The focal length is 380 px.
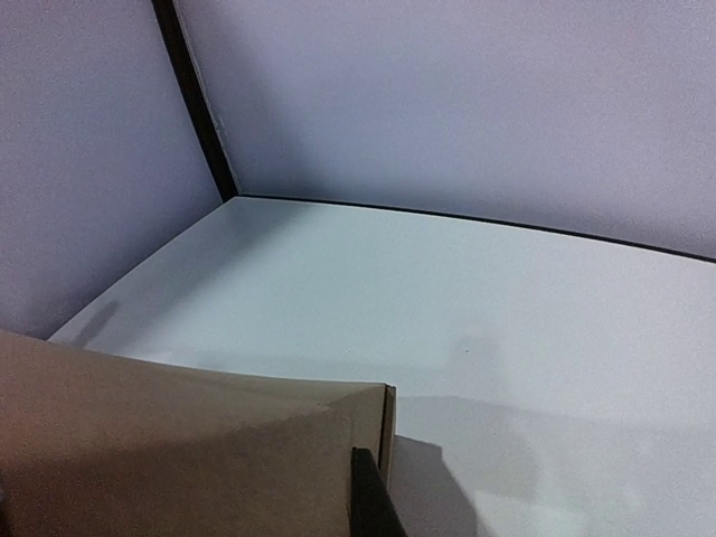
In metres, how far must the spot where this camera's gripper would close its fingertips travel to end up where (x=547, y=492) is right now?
0.185

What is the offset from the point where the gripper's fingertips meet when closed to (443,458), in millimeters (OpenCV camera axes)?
(65, 78, 142)

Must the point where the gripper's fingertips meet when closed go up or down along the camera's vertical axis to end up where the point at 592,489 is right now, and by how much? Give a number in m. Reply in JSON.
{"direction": "down", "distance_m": 0.089}

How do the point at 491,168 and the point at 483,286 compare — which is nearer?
the point at 483,286

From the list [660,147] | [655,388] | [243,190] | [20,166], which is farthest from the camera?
[243,190]

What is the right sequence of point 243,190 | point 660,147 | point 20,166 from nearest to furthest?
point 660,147 → point 20,166 → point 243,190

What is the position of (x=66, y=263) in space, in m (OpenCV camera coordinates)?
(-0.487, -0.010, 0.540)

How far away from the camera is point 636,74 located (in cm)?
28.3

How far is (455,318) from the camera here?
342 mm

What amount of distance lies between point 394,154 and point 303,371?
0.341m

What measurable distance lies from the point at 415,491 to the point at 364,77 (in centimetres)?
48.4

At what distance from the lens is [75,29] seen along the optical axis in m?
0.457

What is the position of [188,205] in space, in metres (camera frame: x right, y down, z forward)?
(-0.332, -0.133, 0.744)

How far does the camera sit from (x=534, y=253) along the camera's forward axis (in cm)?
38.9

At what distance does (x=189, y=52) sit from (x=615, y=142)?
0.737 metres

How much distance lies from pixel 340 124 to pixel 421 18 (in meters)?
0.211

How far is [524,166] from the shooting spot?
42.9 cm

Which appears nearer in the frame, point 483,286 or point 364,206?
point 483,286

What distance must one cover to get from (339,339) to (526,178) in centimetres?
30.3

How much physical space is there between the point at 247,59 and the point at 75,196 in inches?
14.93

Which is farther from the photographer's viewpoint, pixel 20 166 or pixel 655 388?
pixel 20 166

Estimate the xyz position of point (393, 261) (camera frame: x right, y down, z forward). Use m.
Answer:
(0.052, -0.009, 0.440)

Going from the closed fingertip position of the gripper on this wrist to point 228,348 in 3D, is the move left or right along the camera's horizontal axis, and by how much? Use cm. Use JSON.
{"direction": "left", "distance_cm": 12.5}

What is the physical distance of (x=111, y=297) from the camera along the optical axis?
544 mm

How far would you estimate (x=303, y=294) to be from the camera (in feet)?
1.408

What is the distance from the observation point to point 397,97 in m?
0.472

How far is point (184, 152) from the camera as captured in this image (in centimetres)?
71.2
